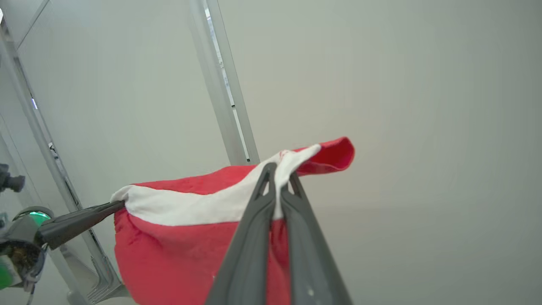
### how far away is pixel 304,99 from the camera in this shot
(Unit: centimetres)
37.9 centimetres

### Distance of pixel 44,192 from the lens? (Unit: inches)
34.6 inches

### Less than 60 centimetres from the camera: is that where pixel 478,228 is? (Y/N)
Y

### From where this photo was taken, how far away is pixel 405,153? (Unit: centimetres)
32.6 centimetres

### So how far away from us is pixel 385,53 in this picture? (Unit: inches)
11.8 inches

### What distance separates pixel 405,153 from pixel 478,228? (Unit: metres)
0.156 metres

